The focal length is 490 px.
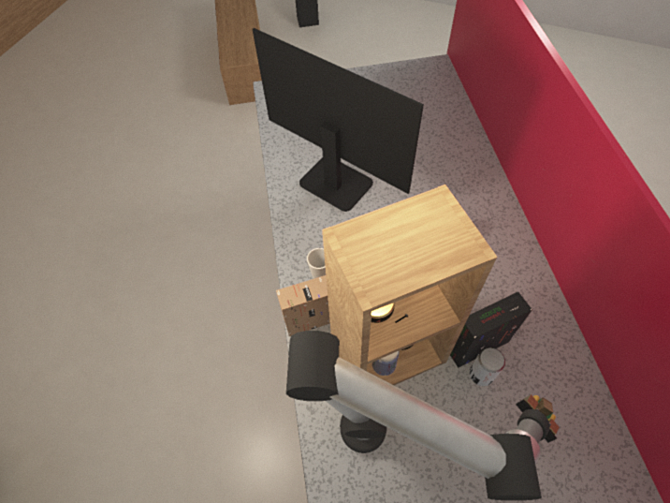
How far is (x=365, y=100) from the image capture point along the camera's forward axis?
51.69 inches

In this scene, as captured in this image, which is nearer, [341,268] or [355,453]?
[341,268]

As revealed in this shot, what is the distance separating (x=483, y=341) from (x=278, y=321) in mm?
1164

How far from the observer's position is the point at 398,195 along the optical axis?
1681 mm

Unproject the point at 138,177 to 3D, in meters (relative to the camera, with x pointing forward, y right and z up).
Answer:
(2.694, -1.082, 0.408)

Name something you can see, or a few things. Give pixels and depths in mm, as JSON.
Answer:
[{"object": "can", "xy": [487, 366], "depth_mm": 1236}, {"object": "monitor", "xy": [339, 121], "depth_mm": 1446}, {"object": "box", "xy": [490, 328], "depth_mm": 1190}, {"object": "cup", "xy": [316, 261], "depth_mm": 1489}]

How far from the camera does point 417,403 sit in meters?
0.869

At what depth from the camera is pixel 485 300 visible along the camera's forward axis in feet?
4.810

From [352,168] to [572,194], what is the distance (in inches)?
28.34

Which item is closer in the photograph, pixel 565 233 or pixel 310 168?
pixel 565 233

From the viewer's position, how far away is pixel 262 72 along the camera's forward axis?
1.507 m

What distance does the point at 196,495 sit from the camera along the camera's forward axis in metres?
1.855

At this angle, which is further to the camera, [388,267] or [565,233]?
[565,233]

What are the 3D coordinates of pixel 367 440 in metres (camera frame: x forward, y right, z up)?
(1.234, 0.080, -0.470)

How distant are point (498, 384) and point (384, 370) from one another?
31.6 centimetres

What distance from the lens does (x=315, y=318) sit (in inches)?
54.13

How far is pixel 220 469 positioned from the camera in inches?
74.85

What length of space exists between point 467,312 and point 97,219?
7.019 ft
